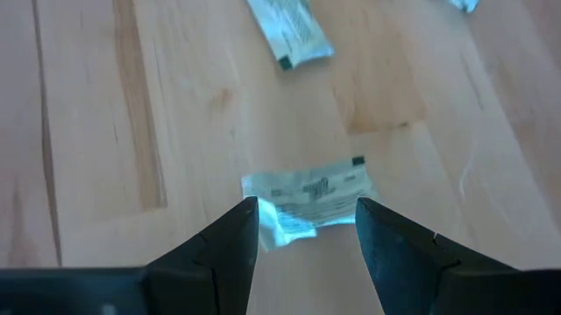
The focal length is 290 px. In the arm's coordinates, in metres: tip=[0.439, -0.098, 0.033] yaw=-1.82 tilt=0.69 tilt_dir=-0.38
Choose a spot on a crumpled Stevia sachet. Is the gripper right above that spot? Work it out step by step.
Crumpled Stevia sachet: pixel (308, 199)
Where the gripper would land: (304, 213)
Error right in the picture ≈ 0.003 m
Error up in the picture ≈ 0.006 m
Picture right, in the arm's axes = (cos(yaw), sin(yaw)) = (cos(-1.82), sin(-1.82)) = (-0.247, -0.969)
Picture up, in the arm's axes = (-sin(yaw), cos(yaw)) = (0.969, -0.247)
Move = error right × picture right + error up × picture up = 0.003 × (-0.247, -0.969) + 0.006 × (0.969, -0.247) = (0.005, -0.004) m
New position = tip + move = (0.439, -0.098) + (0.005, -0.004) = (0.444, -0.102) m
Length of the move = √(0.005² + (-0.004)²) = 0.006 m
Lined up (within 0.02 m)? 0.006 < 0.02, so yes
